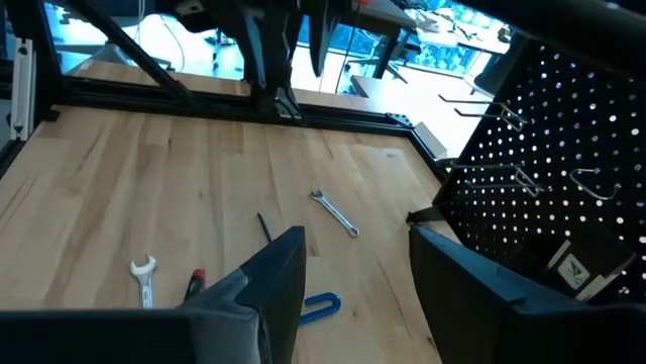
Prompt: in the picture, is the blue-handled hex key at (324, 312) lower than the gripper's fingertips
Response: Yes.

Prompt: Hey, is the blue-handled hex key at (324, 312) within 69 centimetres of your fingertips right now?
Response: yes

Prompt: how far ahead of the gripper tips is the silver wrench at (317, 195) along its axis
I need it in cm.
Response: Around 41.5 centimetres to go.

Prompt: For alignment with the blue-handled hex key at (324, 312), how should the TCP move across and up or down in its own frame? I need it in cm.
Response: The alignment correction needed for the blue-handled hex key at (324, 312) in the gripper's frame is 1.7 centimetres left and 23.1 centimetres down.

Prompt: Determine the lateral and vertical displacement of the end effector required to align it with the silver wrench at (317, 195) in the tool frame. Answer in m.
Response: In the gripper frame, pointing the fingers straight at the silver wrench at (317, 195) calls for a shift of 0.032 metres left and 0.160 metres down.

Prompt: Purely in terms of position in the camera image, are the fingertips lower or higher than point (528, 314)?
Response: The fingertips are higher in the camera image.

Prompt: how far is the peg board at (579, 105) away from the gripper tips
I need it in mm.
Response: The fingertips are 396 millimetres from the peg board at (579, 105).

